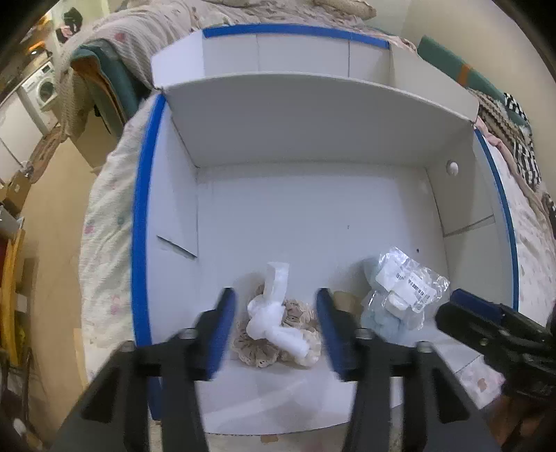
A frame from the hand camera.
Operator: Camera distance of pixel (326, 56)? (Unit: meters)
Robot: Somewhere near 0.265 meters.
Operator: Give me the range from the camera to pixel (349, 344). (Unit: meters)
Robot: Roughly 0.072 meters.
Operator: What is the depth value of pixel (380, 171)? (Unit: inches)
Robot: About 9.8 inches.
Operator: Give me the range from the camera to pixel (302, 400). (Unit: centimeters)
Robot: The depth is 16.9 centimeters.
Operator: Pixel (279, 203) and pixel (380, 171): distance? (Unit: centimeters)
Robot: The distance is about 14.5 centimeters.
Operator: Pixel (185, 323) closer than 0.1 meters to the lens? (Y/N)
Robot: N.
